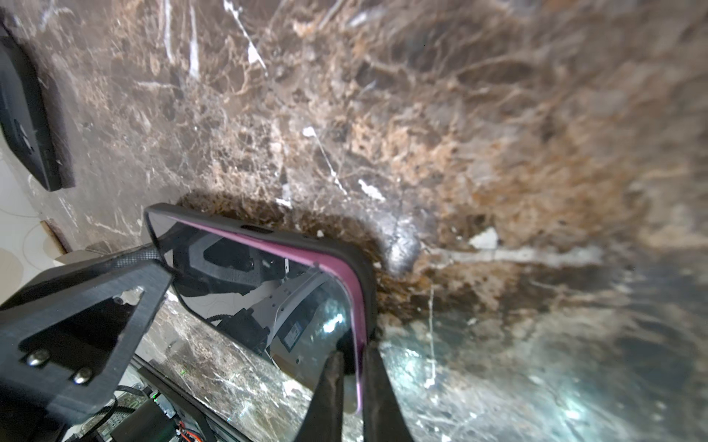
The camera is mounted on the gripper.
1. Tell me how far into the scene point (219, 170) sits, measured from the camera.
About 11.8 cm
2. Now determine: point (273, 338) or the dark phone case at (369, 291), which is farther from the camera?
Point (273, 338)
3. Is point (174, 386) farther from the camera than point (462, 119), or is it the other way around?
Point (174, 386)
